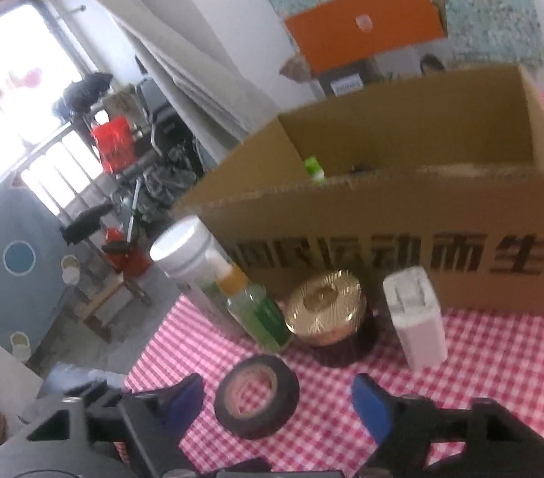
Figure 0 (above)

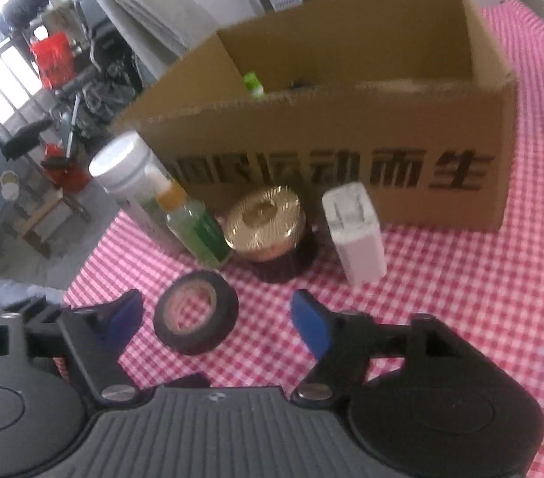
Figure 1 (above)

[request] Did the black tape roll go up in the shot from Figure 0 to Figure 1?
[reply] yes
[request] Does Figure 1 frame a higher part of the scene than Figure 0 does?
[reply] no
